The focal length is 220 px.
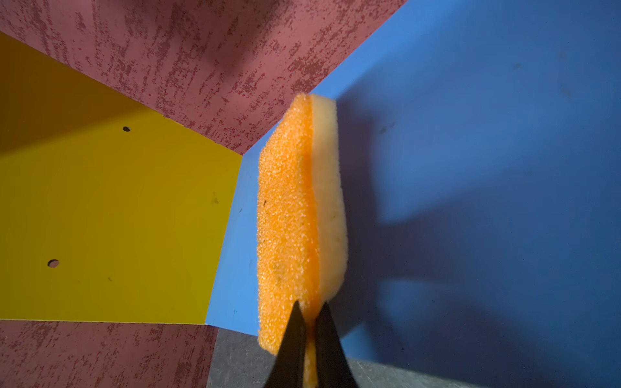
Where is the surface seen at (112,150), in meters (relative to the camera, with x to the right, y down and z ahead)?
(-0.191, -0.035, 0.216)

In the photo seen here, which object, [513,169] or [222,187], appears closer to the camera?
[513,169]

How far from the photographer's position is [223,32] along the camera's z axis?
28.0 cm

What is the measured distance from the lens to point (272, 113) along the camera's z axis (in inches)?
15.64

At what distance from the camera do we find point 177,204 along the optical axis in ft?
0.794

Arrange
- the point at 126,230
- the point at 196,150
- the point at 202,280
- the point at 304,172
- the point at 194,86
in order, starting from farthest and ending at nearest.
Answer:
the point at 194,86
the point at 196,150
the point at 202,280
the point at 126,230
the point at 304,172

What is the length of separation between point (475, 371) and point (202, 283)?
0.238 m

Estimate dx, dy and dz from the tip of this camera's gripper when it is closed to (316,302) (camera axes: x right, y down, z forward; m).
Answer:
(0.005, -0.012, -0.015)

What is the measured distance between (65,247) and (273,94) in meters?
0.299

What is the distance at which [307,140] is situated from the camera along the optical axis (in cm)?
9.9

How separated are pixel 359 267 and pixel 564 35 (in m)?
0.112

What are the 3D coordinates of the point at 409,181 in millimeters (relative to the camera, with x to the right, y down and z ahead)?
(49, -3, 104)

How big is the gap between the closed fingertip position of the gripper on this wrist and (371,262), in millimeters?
38

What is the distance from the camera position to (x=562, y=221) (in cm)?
6.2

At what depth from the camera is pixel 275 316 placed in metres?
0.096

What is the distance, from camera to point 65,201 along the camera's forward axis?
184 millimetres

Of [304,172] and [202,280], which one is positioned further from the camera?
[202,280]

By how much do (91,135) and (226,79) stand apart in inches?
7.54

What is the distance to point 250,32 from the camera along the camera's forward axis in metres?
0.277

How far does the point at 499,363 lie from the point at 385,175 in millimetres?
77

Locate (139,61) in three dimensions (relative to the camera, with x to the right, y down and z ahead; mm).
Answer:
(-248, -177, 326)

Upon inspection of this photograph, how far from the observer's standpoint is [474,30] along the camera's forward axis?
10.3 centimetres

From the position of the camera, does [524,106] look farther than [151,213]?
No

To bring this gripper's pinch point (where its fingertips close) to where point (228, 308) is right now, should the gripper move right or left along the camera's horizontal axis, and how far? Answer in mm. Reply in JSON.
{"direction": "left", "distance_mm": 70}

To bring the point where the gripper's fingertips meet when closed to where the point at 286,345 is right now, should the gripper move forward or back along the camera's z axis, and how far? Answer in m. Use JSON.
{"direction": "back", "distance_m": 0.025}

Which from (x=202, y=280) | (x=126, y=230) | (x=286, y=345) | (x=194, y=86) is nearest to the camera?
(x=286, y=345)

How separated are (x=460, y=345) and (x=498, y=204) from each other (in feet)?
0.150
